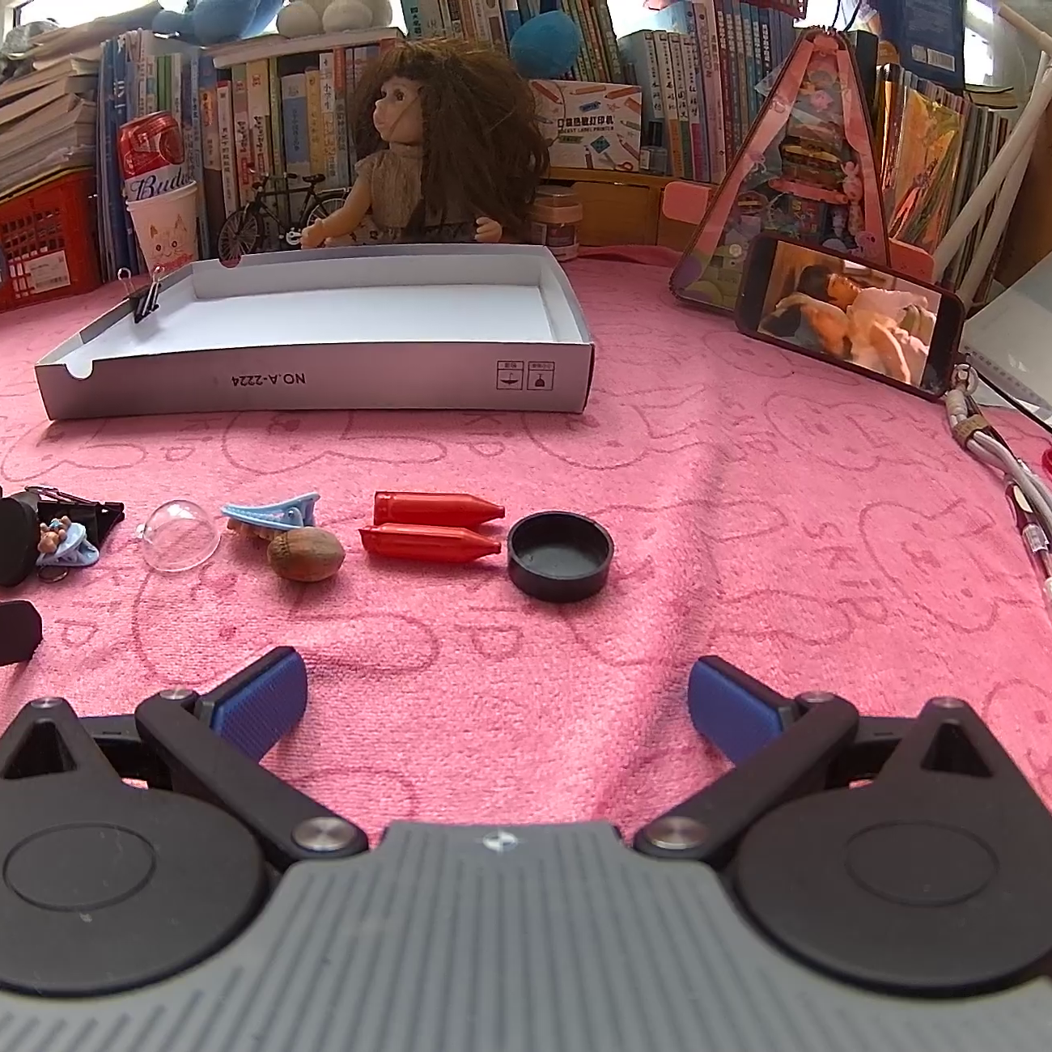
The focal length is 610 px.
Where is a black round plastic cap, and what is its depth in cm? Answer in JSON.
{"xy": [561, 553], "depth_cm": 19.7}
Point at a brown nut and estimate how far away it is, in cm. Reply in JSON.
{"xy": [305, 553], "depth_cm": 18.0}
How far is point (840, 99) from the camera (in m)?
0.303
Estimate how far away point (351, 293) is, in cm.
44.0
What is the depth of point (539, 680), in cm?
16.1
